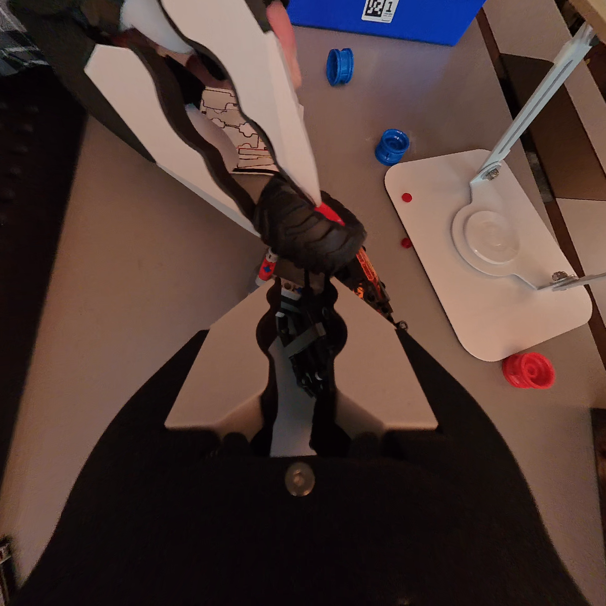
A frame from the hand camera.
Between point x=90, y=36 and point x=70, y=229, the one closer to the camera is point x=90, y=36.
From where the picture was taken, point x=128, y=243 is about 22 cm away.
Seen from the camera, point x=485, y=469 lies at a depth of 5 cm.
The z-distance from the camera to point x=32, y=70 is 23 cm.
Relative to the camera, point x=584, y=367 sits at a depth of 25 cm.
